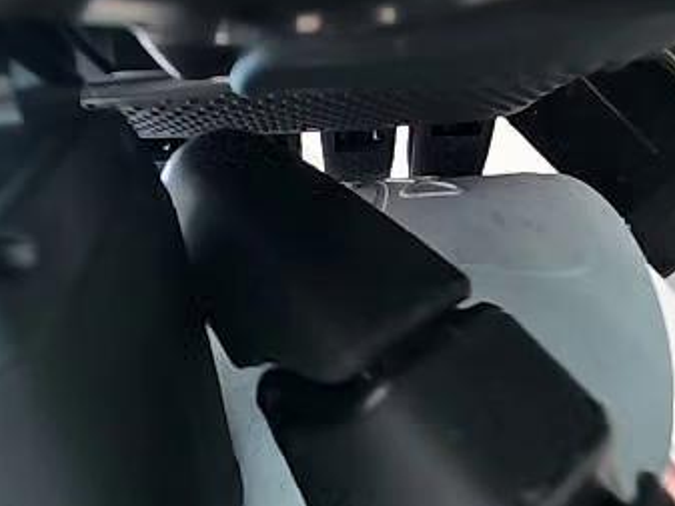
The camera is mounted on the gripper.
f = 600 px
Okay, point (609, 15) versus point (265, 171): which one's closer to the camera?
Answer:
point (609, 15)
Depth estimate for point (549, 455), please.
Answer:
2.1 inches
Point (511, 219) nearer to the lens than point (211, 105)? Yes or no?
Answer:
no
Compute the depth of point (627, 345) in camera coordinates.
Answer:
3.6 inches
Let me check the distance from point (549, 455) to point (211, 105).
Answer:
2.1 inches
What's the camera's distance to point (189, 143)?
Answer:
3.3 inches
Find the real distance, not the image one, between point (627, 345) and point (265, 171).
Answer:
2.4 inches
